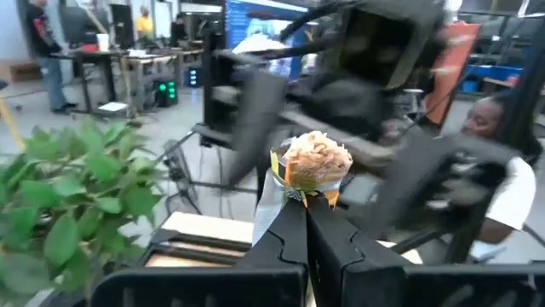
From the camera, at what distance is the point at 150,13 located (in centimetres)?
491.5

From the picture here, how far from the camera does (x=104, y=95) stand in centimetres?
464.5

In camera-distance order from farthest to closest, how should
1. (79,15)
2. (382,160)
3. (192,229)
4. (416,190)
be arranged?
(79,15) > (192,229) > (382,160) > (416,190)

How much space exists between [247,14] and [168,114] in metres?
4.258

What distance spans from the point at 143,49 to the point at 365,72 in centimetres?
570.8

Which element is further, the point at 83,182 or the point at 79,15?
the point at 79,15

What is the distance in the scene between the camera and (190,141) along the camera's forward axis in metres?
3.679

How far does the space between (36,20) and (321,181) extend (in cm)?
522.7

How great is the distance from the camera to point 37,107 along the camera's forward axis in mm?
4530

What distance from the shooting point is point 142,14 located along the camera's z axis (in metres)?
4.853

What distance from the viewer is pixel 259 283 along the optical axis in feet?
0.115

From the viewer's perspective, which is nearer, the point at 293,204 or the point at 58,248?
the point at 293,204

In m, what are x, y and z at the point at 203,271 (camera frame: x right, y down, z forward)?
(-0.009, 0.015, 0.035)

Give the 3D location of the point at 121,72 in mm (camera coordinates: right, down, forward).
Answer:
(-2566, -1409, 4577)

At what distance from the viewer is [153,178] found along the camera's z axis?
32.6 centimetres

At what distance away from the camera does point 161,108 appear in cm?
514.4

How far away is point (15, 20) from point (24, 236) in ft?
19.356

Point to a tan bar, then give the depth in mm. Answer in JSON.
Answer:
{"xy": [314, 166], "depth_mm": 102}
